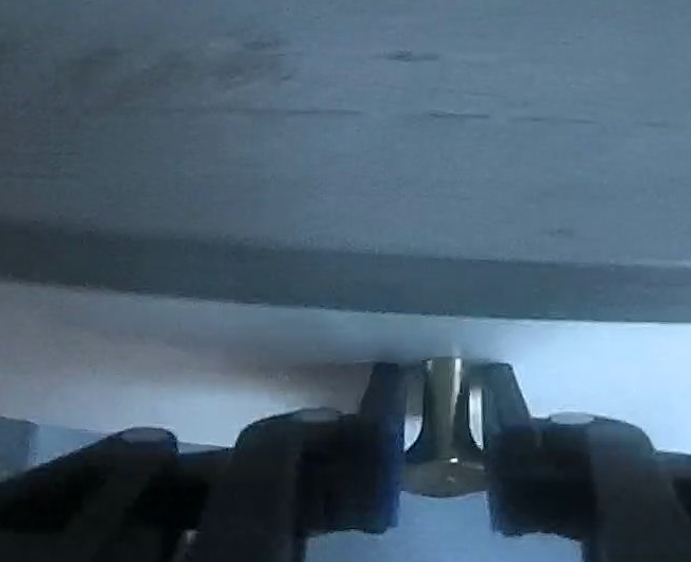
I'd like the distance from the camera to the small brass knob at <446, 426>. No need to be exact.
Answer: About 10 centimeters
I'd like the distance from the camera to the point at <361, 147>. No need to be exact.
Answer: About 11 centimeters
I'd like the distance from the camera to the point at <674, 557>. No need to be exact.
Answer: About 6 centimeters
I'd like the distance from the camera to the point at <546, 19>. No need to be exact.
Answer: About 13 centimeters
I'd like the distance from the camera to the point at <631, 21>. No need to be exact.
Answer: About 13 centimeters
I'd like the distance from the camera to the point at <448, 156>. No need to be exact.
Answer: About 11 centimeters
